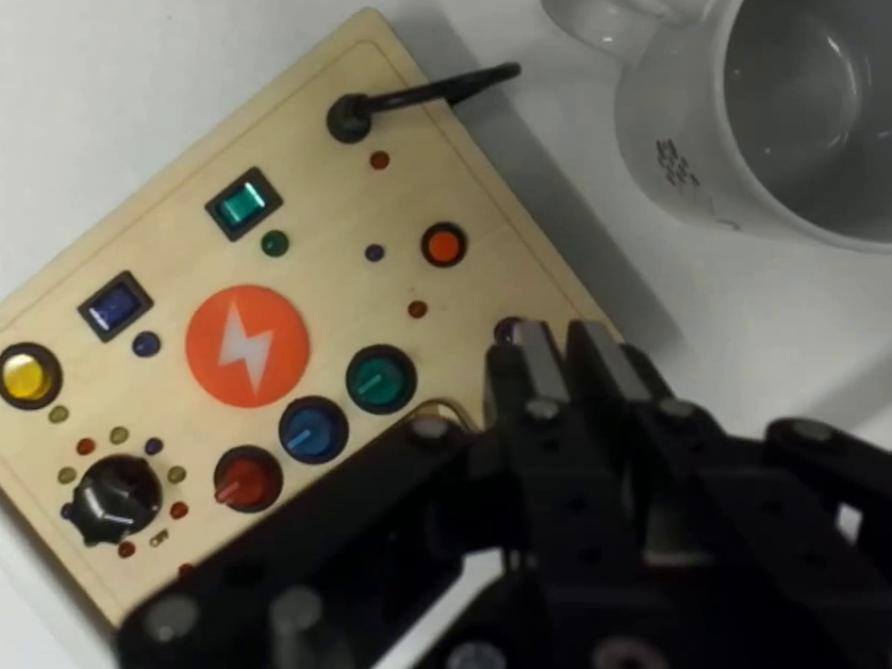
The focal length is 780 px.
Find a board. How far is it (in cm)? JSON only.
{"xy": [329, 295], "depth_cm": 25.0}
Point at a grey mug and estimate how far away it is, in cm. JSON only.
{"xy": [882, 93], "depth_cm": 23.9}
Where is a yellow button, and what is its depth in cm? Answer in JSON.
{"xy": [23, 377], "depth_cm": 25.6}
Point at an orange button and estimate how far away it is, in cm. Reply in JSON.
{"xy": [443, 243], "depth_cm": 24.4}
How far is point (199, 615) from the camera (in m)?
0.08
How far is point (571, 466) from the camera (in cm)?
10.9
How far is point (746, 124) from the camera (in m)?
0.26
